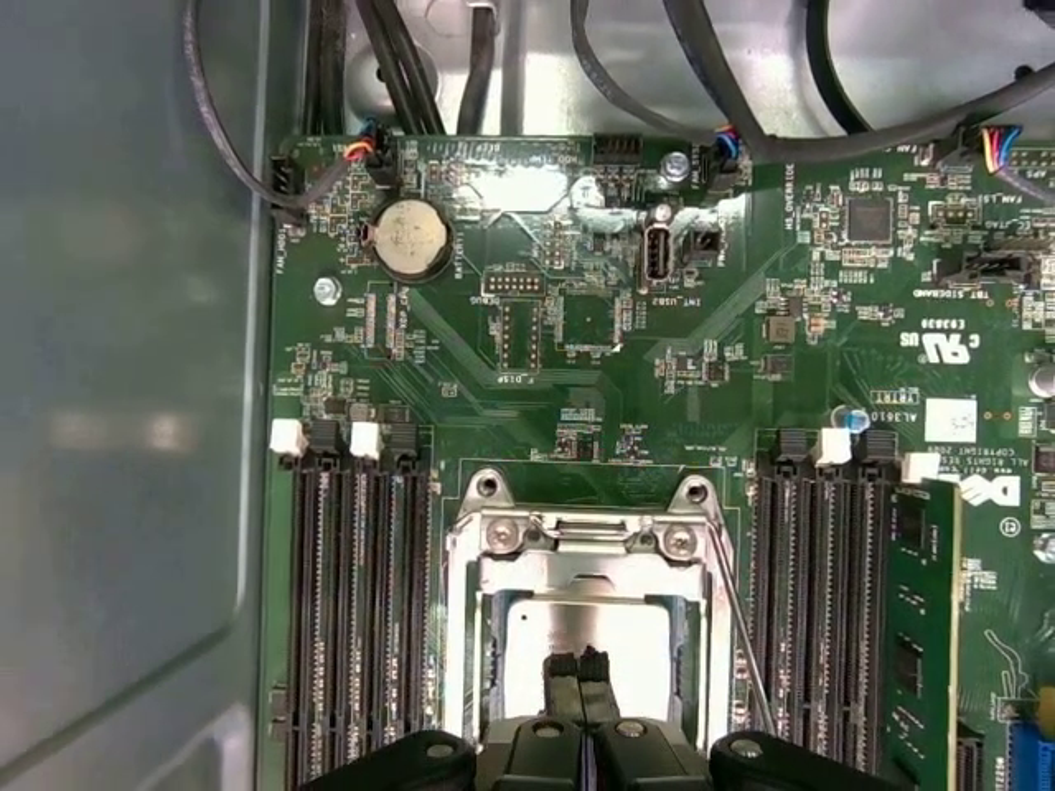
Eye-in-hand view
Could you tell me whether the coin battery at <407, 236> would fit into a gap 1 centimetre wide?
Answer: nope
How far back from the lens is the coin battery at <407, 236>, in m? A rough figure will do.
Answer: About 0.17 metres.
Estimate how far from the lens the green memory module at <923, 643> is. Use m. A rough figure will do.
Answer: I'd say 0.15 metres.
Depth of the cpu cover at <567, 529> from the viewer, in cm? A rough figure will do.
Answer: That's 17 centimetres.
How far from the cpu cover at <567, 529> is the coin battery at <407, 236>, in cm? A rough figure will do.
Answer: They're about 9 centimetres apart.
